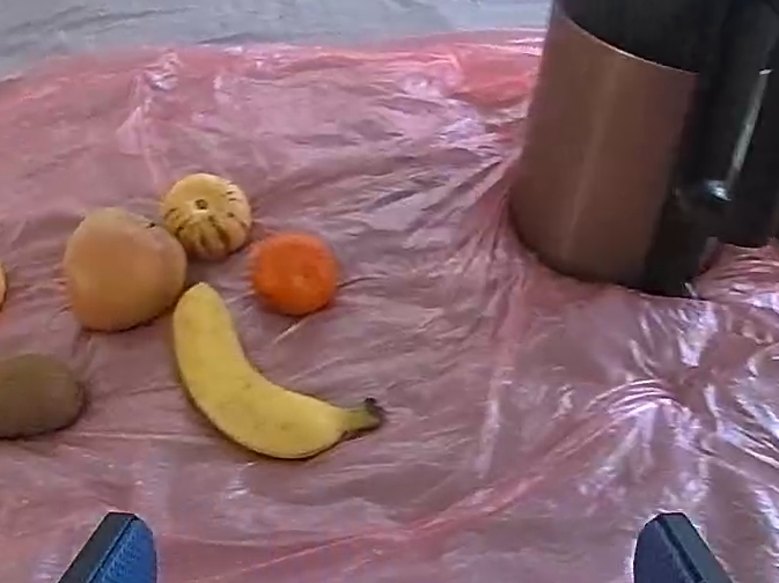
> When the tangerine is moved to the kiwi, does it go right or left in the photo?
left
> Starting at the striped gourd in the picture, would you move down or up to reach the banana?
down
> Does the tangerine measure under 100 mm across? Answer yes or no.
yes
